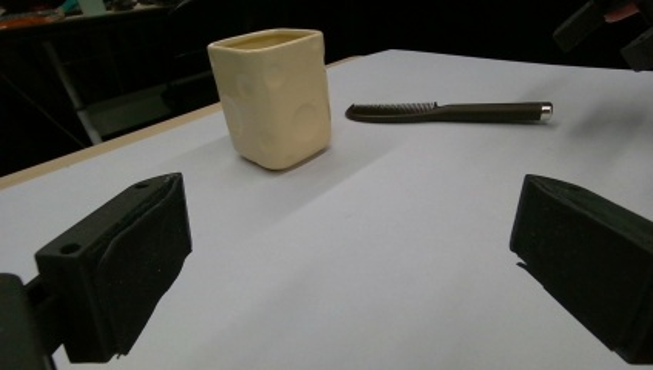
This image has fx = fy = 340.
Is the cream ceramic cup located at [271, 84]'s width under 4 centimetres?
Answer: Nope
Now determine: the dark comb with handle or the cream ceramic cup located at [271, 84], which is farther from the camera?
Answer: dark comb with handle
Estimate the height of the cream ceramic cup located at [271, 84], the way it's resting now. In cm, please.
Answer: 11.2
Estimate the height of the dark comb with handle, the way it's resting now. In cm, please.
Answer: 2.3
